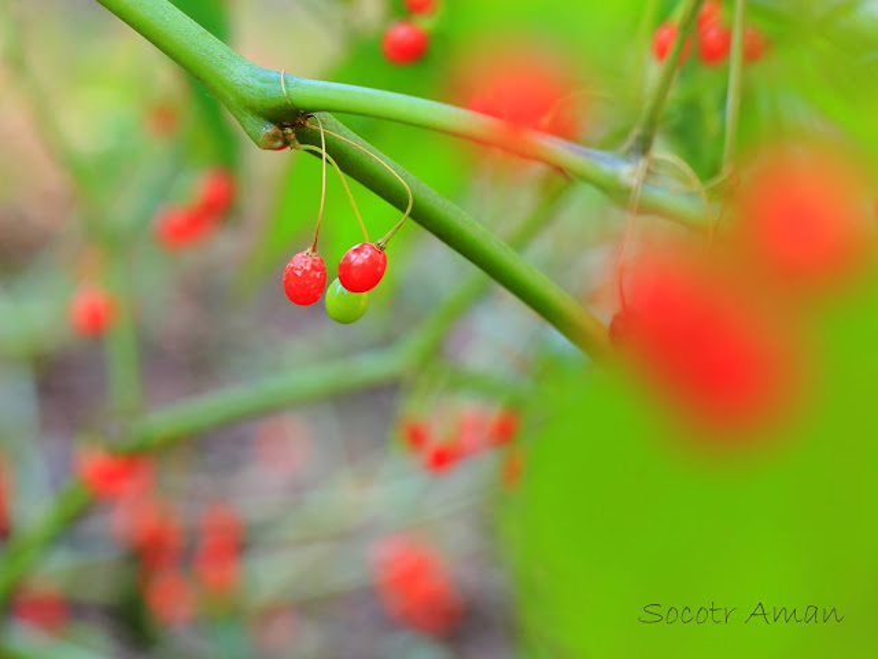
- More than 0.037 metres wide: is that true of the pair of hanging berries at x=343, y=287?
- nope
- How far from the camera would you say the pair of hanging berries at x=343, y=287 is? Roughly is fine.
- 0.24 metres
